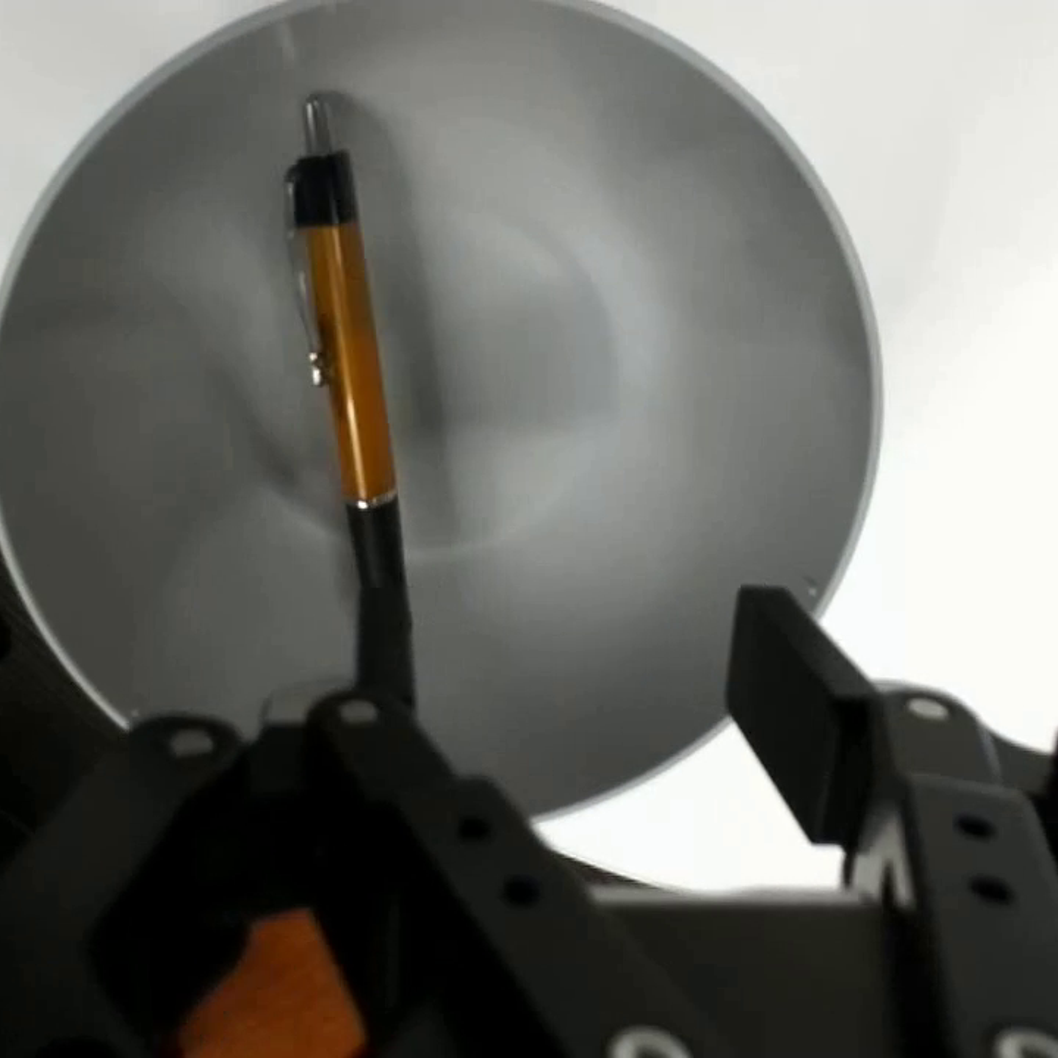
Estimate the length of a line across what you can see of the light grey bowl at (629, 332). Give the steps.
True size: about 15.9 cm
Edges: (5, 285), (869, 478)
Size in the image = sqrt((869 - 5)^2 + (478 - 285)^2) = 885 px
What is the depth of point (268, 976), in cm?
125.7
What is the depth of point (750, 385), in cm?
23.1
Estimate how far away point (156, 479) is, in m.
0.231
